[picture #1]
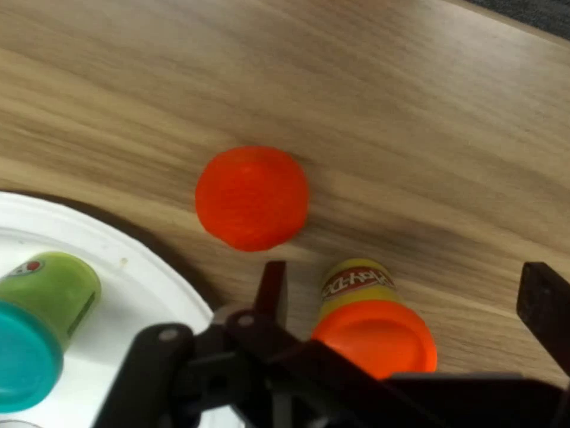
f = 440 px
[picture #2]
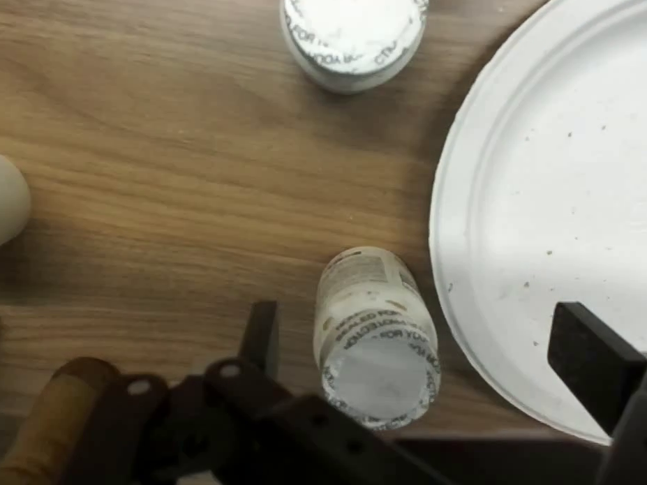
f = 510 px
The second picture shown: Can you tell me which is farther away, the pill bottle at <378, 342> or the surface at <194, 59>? surface at <194, 59>
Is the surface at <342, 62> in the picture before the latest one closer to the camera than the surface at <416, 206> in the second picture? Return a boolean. true
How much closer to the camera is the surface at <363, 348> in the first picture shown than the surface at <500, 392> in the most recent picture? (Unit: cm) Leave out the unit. 7.1
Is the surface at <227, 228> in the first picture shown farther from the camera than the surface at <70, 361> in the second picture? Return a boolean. false
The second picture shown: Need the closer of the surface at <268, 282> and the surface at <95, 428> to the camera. surface at <95, 428>
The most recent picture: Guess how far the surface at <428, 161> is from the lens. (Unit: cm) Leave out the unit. 23.2
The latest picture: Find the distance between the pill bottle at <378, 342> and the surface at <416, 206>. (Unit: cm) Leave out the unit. 9.4
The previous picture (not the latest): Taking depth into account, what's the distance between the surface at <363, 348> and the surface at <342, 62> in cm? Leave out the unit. 11.7
